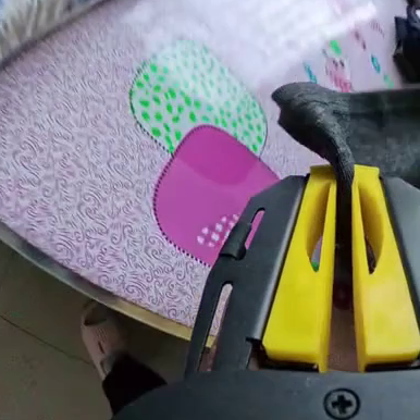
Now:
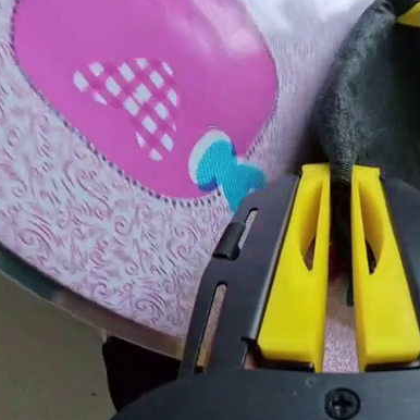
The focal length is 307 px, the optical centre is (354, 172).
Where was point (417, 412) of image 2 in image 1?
on the gripper
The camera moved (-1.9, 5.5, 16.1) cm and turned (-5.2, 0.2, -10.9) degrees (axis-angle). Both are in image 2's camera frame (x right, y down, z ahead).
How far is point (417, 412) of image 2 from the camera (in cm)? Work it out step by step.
In image 1: it moves with the camera, so can't triangulate
Depth by eye ≈ 4.6 cm
